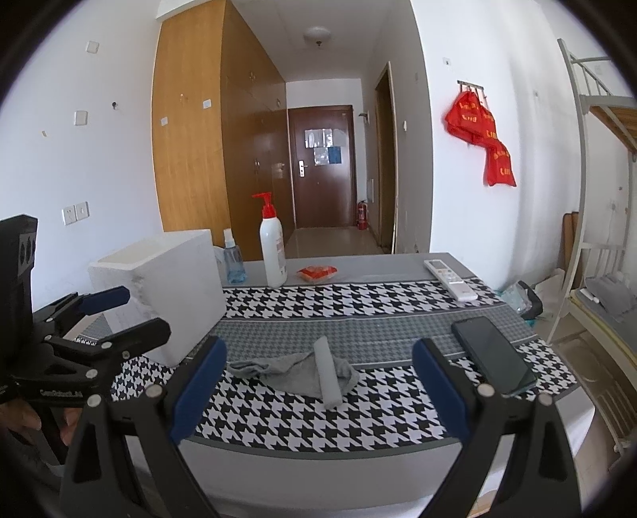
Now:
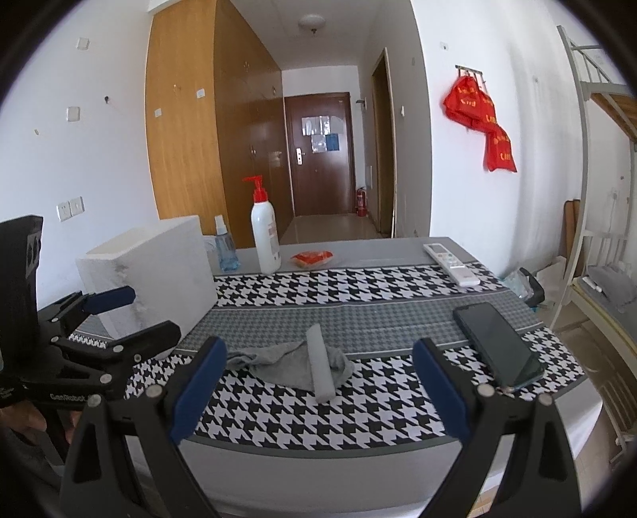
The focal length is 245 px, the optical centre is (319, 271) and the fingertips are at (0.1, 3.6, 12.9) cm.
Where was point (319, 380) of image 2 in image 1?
[327, 388]
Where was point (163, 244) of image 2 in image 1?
[176, 257]
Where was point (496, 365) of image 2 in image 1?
[491, 375]
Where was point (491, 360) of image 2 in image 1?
[487, 370]
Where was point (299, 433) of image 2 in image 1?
[309, 436]
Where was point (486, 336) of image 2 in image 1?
[482, 348]
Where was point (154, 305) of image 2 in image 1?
[167, 315]
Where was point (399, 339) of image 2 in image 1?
[401, 351]
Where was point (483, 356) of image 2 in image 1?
[479, 366]
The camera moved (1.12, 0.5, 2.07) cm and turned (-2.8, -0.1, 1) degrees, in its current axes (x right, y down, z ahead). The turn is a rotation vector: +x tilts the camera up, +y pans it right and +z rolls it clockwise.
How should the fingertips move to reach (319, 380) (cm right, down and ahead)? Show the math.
In image 1: (327, 388)
Lens distortion: too large to triangulate
Estimated depth ≈ 23.3 cm
Right of the camera ≈ 0.0 cm
Down from the camera ≈ 11.2 cm
From the fingertips = (right, down, depth) - fingertips = (0.0, 11.2, 23.3) - (0.1, 3.6, 12.9) = (-0.1, 7.6, 10.4) cm
Between the fingers? no
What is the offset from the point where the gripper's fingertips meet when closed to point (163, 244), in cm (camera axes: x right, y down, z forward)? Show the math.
In image 1: (176, 257)
Lens distortion: too large to triangulate
Estimated depth ≈ 28.0 cm
Right of the camera ≈ -21.1 cm
Down from the camera ≈ -3.6 cm
From the fingertips = (right, down, depth) - fingertips = (-21.1, -3.6, 28.0) - (0.1, 3.6, 12.9) = (-21.2, -7.2, 15.1) cm
Between the fingers? no
